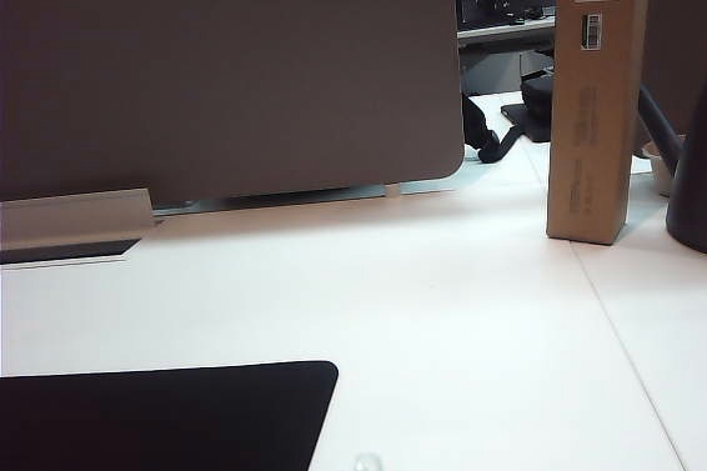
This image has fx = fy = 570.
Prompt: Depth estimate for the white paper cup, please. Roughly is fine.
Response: 26 in.

